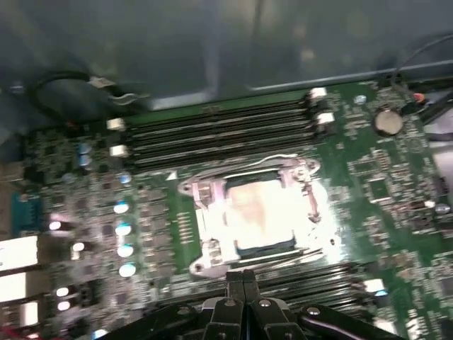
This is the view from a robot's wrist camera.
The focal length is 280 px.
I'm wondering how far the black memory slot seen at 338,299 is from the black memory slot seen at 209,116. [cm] Roughly 15.6 centimeters.
